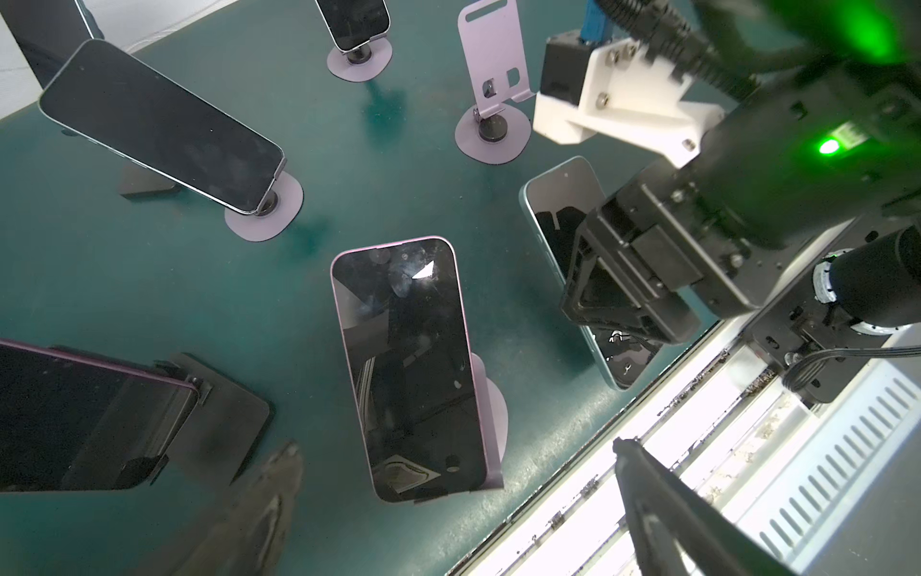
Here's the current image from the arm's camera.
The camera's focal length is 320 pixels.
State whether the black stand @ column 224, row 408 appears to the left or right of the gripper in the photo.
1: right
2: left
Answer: 2
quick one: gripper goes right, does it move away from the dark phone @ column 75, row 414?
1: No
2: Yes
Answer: 2
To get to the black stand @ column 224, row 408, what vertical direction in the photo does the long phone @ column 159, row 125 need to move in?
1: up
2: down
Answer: 2
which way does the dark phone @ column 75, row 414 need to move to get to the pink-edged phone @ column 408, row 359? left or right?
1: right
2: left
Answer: 1
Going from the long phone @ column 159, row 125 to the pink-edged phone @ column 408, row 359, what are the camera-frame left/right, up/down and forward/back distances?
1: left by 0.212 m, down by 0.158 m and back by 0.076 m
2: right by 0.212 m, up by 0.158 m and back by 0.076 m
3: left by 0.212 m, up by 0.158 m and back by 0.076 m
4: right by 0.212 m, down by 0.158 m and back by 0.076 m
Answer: 4
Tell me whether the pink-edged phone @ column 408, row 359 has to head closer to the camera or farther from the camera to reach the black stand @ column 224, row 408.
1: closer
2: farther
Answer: 2
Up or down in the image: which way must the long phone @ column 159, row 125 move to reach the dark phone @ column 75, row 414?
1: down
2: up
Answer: 1
